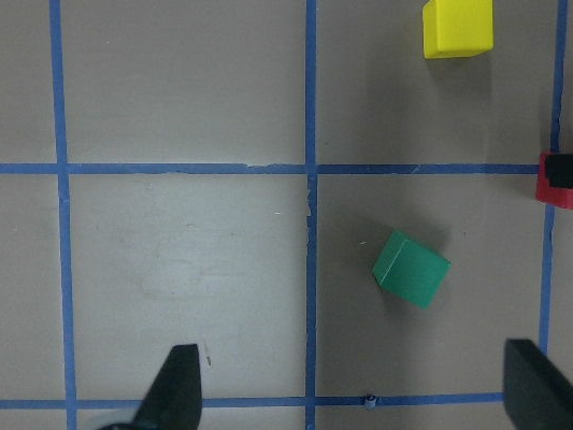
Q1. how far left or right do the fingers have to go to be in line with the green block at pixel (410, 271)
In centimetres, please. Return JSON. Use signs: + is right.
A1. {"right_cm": 7.6}

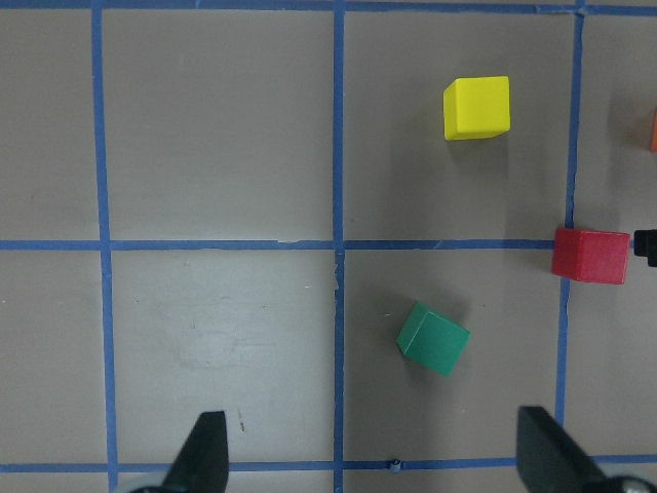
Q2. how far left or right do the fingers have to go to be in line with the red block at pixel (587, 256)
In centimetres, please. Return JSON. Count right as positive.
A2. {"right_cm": 22.9}

